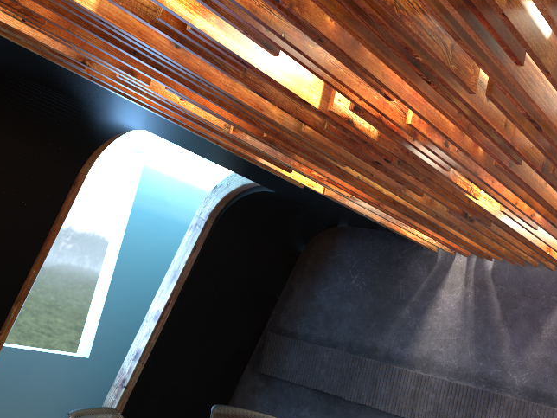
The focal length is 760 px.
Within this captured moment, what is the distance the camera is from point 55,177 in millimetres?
5994

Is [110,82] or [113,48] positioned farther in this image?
[110,82]

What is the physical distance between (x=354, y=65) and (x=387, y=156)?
1336 mm

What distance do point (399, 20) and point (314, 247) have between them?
248 inches

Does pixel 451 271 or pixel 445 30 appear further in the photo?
pixel 451 271

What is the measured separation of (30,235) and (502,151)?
3898mm

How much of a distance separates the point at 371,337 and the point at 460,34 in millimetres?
5817

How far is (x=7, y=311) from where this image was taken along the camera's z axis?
615cm

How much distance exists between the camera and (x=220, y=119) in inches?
180

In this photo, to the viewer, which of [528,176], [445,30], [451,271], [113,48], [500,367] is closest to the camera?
[445,30]

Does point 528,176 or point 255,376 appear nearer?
point 528,176

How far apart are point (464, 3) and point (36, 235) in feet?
15.1

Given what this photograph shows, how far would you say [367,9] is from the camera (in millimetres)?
2420

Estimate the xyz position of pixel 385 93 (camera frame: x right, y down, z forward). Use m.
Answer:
(0.46, -0.49, 3.22)

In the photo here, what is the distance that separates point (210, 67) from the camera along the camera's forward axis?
144 inches

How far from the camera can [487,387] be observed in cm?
718

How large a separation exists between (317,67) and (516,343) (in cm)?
480

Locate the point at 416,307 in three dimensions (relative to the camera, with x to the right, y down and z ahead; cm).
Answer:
(139, 98, 777)

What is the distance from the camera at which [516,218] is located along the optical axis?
5.19 meters

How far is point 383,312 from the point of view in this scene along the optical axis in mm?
7966

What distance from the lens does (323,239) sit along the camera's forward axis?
861 cm

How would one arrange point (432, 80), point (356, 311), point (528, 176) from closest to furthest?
point (432, 80), point (528, 176), point (356, 311)

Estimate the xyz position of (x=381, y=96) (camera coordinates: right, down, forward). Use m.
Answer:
(0.48, -0.52, 3.48)
